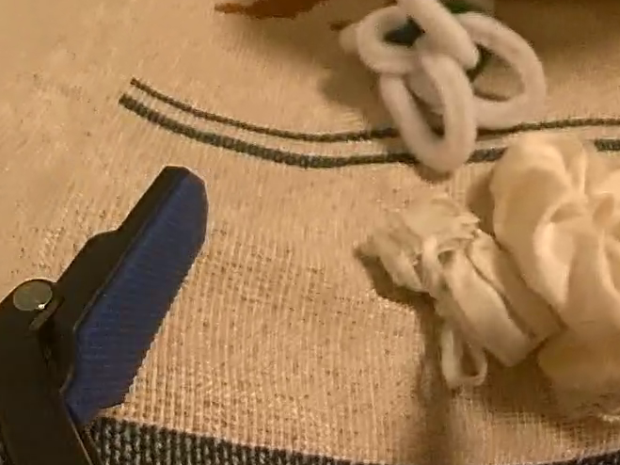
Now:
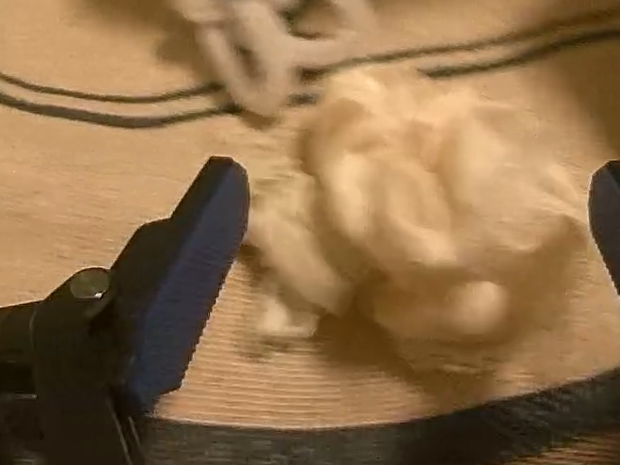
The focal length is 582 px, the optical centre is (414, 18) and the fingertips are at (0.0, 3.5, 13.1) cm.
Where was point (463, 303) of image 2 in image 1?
out of view
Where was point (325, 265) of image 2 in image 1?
[510, 321]
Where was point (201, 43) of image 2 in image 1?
[381, 91]
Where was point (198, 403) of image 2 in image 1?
[375, 445]
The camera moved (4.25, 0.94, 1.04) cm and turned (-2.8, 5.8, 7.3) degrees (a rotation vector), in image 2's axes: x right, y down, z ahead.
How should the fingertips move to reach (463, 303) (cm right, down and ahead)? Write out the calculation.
Same point in image 1: out of view, so can't triangulate
Estimated depth ≈ 12.2 cm
Right of the camera ≈ 1.1 cm
Down from the camera ≈ 6.5 cm
Offset = (right, down, depth) - fingertips = (1.1, 6.5, 12.2) - (0.0, 3.5, 13.1) = (1.1, 3.0, -0.9) cm
Between the fingers? no
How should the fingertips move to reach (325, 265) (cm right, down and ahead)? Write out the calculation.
Same point in image 1: (510, 321)
Lens distortion: too large to triangulate
Estimated depth ≈ 13.2 cm
Right of the camera ≈ -2.2 cm
Down from the camera ≈ 6.0 cm
Offset = (right, down, depth) - fingertips = (-2.2, 6.0, 13.2) - (0.0, 3.5, 13.1) = (-2.2, 2.5, 0.1) cm
Between the fingers? no
